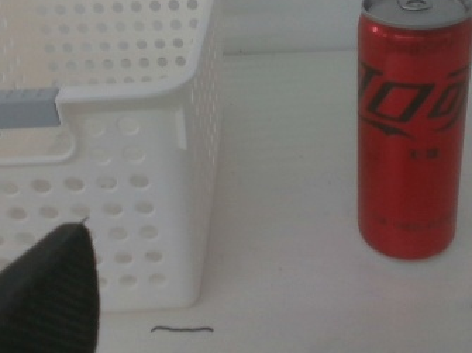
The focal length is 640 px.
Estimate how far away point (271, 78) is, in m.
0.59
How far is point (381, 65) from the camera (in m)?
0.30
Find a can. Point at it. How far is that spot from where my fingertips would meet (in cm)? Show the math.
Where the fingertips would meet: at (291, 266), depth ≈ 11.9 cm
Can: at (412, 121), depth ≈ 31.0 cm
Forward = object depth - fingertip depth = 31.0 - 11.9 = 19.1 cm
Right of the fingertips ≈ 6.5 cm
Down from the fingertips ≈ -2.1 cm
Total distance = sqrt(forward^2 + right^2 + down^2) = sqrt(19.1^2 + 6.5^2 + (-2.1)^2) = 20.3 cm
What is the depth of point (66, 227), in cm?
11.5
